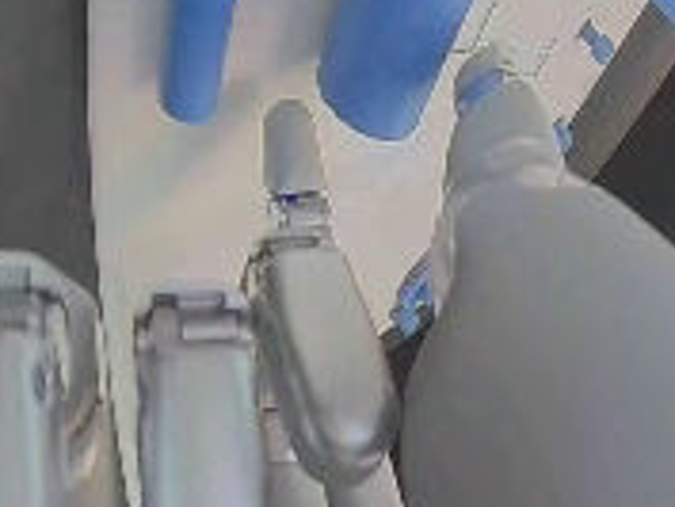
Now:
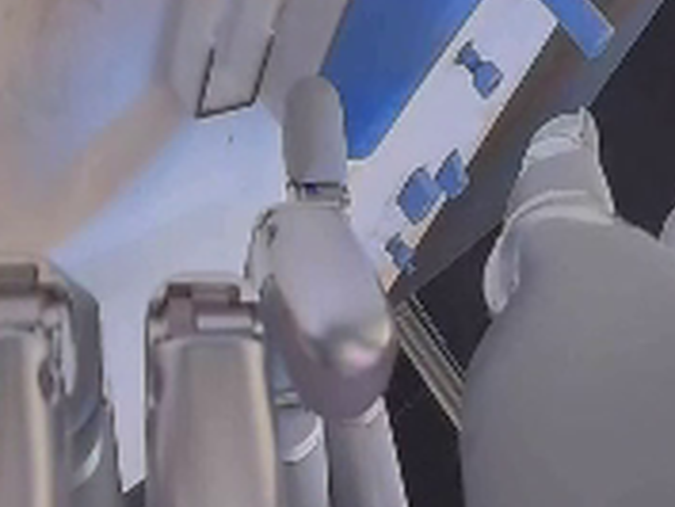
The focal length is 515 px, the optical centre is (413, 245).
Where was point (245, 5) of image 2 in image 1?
out of view
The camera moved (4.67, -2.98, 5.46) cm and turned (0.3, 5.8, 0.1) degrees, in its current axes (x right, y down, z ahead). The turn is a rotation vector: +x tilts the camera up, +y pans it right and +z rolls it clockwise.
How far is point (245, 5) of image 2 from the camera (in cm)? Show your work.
In image 1: out of view, so can't triangulate
Estimated depth ≈ 10.4 cm
